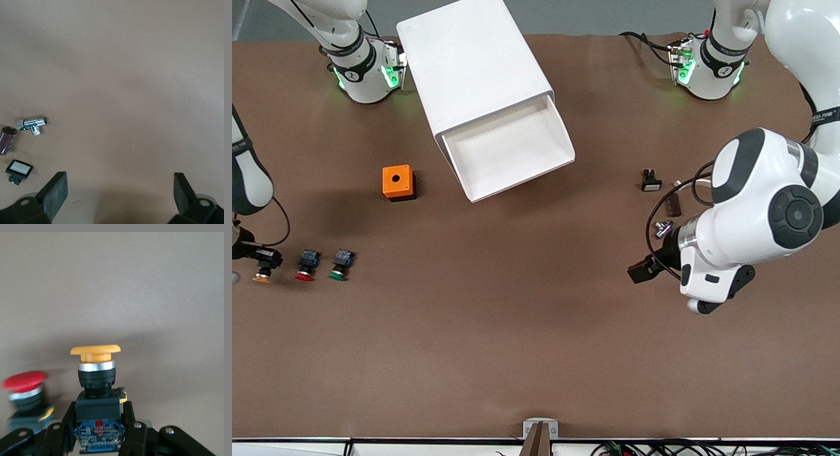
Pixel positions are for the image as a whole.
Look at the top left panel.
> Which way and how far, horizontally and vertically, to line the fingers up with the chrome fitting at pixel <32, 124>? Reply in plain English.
The gripper is lined up with the chrome fitting at pixel <32, 124> once it moves 209 millimetres to the left and 18 millimetres up.
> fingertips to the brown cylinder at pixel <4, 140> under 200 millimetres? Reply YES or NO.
NO
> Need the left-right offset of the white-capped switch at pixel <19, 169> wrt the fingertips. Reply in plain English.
Measured left/right from the fingertips, the white-capped switch at pixel <19, 169> sits 259 millimetres to the left.
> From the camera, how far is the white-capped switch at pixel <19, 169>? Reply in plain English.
The white-capped switch at pixel <19, 169> has a depth from the camera of 430 millimetres.
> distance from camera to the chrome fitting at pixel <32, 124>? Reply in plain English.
The range from the camera to the chrome fitting at pixel <32, 124> is 396 millimetres.
